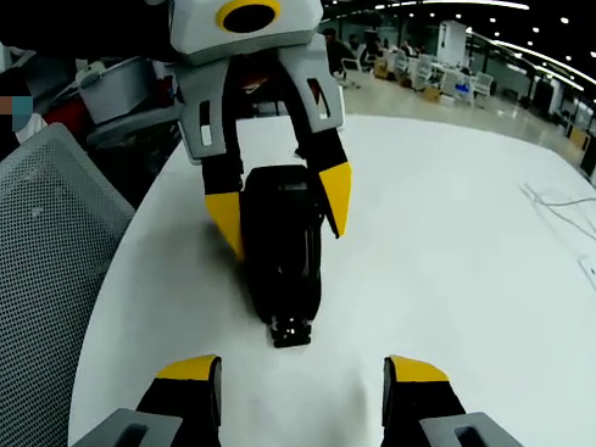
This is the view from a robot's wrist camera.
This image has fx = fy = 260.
Input: What depth would a depth sensor at the camera report for point (436, 255)?
A. 29.7 cm
B. 20.1 cm
C. 64.8 cm
D. 43.9 cm
Output: B.
Input: Could you check if point (305, 323) is closer to the camera than 30 cm?
A. No
B. Yes
Output: B.
Input: What is the distance between point (326, 233) and point (445, 66), measured point to point?
A. 213.7 cm
B. 454.9 cm
Output: B.
Input: Given 100 cm, is point (445, 66) nearer the camera than that?
A. Yes
B. No
Output: B.
Input: What's the depth of point (326, 233) in this frame?
A. 22.7 cm
B. 10.3 cm
C. 15.3 cm
Output: A.
Input: So how far away from us is point (290, 32) in this picture?
A. 6.4 cm
B. 10.2 cm
C. 4.1 cm
D. 2.6 cm
Output: B.
